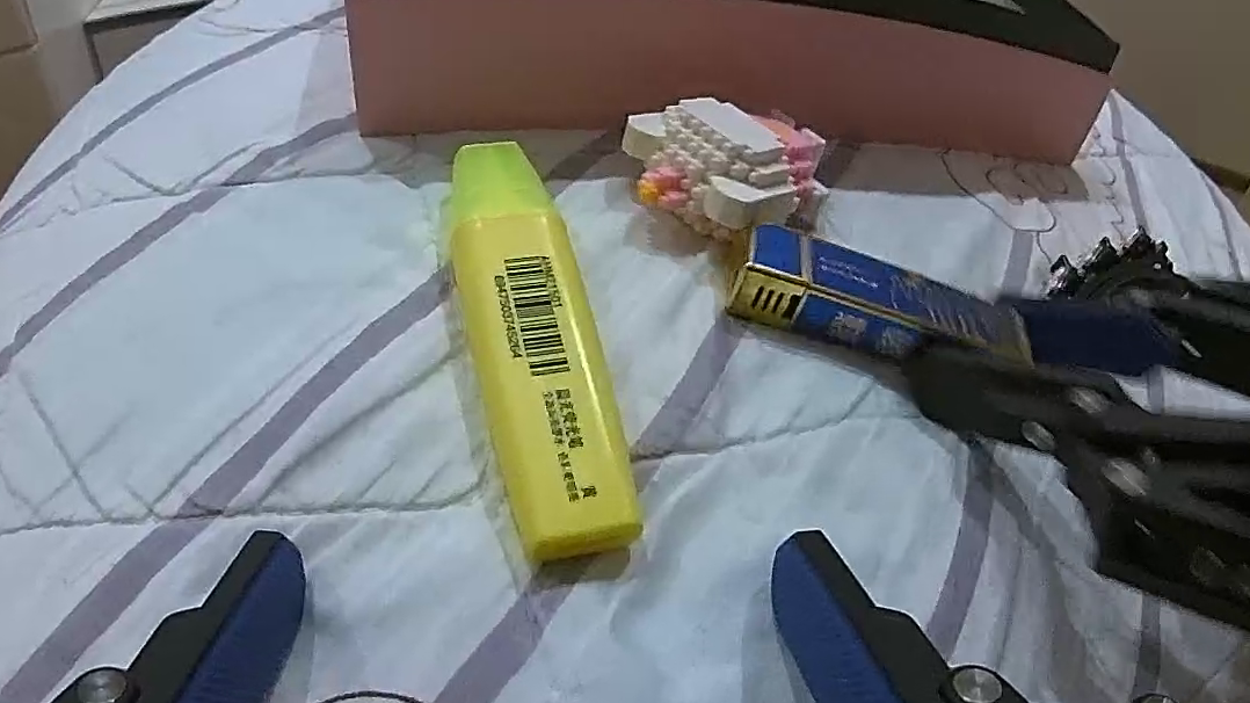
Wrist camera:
Find the distance between the yellow highlighter and the camera. 13.5 centimeters, roughly.
Tell me how wide the yellow highlighter is. That'd be about 2.4 centimeters.
Where along the depth axis is the barcode, counting from the camera? Close to 14.3 centimeters.
